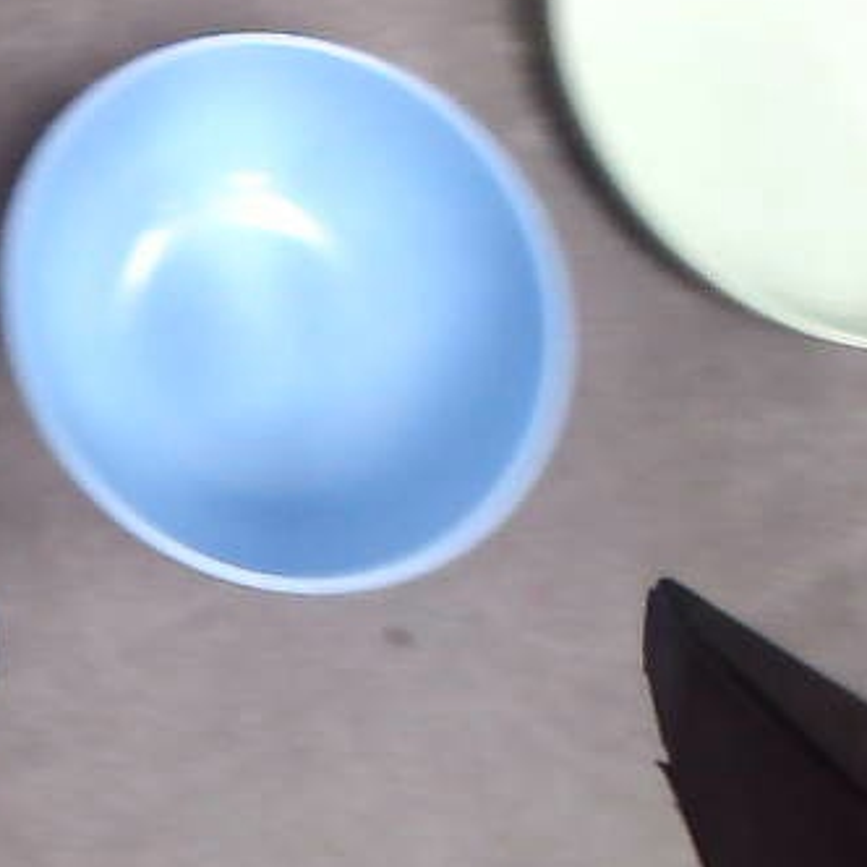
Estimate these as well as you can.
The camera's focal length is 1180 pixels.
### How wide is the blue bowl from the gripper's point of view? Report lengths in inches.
5.5

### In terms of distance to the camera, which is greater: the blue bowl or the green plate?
green plate

